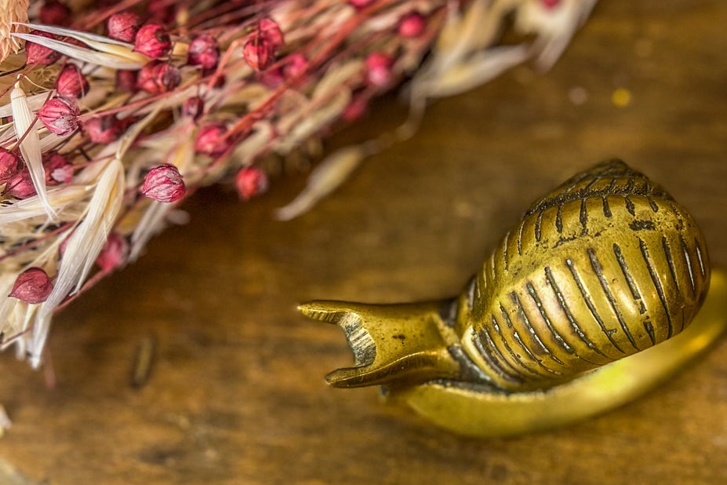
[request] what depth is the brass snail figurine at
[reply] About 24.9 cm
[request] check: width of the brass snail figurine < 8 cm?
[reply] Yes
